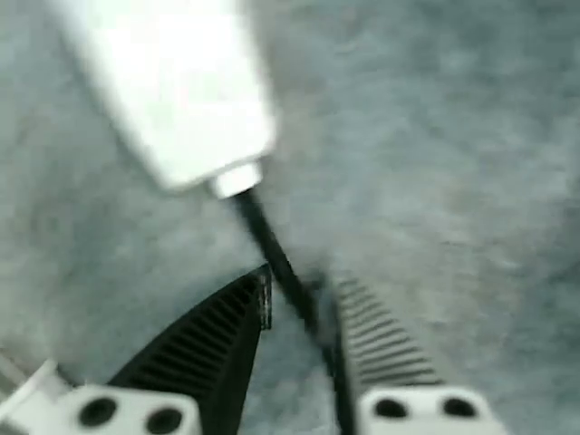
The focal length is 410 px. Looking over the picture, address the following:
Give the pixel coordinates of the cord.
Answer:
(272, 246)

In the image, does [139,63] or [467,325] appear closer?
[139,63]

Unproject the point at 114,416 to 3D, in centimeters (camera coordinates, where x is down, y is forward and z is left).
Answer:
(3.5, 7.2, 3.1)

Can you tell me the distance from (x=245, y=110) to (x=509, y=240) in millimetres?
73

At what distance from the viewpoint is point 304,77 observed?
0.093 meters

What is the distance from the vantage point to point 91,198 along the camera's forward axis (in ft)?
0.354

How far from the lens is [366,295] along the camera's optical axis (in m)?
0.108

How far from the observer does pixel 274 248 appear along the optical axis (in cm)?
11.0

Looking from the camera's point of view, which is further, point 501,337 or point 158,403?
point 501,337

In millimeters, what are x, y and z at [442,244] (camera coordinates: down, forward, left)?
(7, 105, -39)

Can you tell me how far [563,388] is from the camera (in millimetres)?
120

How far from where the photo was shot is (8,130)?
0.103 meters

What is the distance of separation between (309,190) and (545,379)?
89 millimetres

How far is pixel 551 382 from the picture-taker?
120 mm

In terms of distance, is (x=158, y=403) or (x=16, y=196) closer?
(x=158, y=403)

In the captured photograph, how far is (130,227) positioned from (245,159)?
0.122 feet

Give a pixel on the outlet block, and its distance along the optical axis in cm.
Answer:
(171, 100), 9.6 cm

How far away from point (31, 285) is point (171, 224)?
0.048 meters

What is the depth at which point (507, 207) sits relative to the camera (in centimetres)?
10.0
